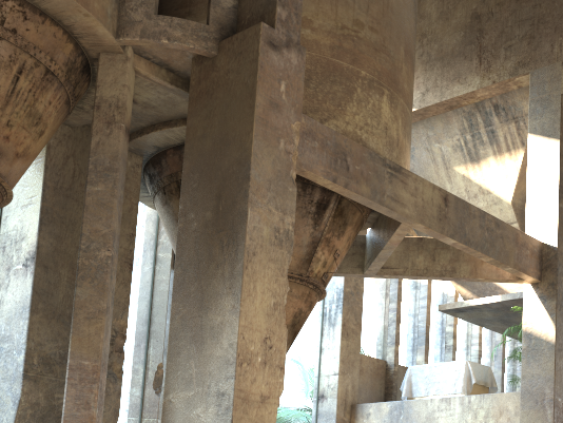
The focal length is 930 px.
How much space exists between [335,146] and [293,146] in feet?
6.19

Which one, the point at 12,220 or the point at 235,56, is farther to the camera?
the point at 12,220

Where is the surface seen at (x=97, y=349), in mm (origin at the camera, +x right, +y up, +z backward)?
(-1824, -1365, -9328)

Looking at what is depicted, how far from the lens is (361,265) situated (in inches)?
588

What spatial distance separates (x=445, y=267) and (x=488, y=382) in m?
3.16

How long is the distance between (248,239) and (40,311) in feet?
11.6

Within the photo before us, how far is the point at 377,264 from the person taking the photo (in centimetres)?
1430

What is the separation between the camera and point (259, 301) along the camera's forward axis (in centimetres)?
900

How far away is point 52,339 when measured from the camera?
11.4 metres

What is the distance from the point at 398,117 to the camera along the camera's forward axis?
42.1 feet

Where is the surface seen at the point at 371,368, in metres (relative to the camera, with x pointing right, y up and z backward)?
(1.74, -3.02, -17.90)

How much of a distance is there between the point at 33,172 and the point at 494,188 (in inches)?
346

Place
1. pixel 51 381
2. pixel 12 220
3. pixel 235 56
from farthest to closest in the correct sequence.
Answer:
1. pixel 12 220
2. pixel 51 381
3. pixel 235 56

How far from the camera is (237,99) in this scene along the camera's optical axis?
9737 mm

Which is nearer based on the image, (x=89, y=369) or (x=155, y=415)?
(x=89, y=369)

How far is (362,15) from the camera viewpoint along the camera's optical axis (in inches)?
496

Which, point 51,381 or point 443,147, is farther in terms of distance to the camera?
point 443,147

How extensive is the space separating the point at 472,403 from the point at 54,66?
8727 millimetres

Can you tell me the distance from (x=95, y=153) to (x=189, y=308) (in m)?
1.90

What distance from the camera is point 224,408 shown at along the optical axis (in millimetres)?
8573

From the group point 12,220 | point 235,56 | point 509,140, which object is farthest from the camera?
point 509,140

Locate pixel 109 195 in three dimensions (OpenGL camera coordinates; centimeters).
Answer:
(-174, 13, -987)

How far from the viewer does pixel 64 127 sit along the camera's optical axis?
39.9 feet
